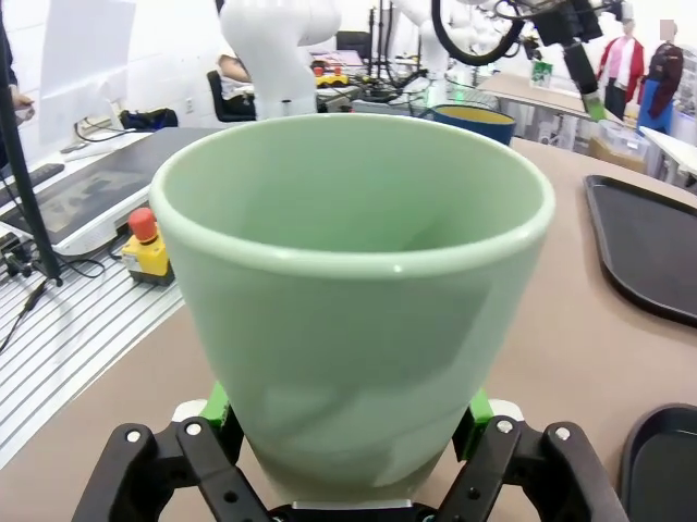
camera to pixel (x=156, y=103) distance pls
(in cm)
246.1 cm
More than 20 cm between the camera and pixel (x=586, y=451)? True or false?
false
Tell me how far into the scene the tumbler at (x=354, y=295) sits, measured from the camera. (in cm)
5.2 cm
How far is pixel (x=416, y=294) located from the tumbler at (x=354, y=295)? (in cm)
0.8 cm
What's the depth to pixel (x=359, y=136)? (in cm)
11.3 cm
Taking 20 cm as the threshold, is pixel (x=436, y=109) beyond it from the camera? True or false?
true
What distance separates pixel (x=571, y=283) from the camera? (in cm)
31.8 cm
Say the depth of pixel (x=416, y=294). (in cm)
5.3 cm
